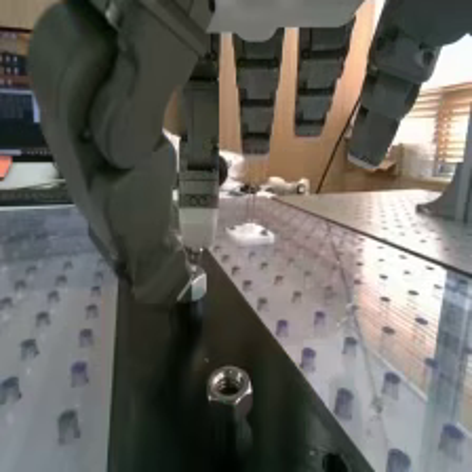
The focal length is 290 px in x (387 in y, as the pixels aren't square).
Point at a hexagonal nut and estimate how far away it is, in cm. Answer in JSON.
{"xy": [228, 388], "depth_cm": 8.8}
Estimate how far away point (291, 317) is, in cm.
16.5
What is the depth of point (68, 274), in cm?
21.2
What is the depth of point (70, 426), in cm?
9.9
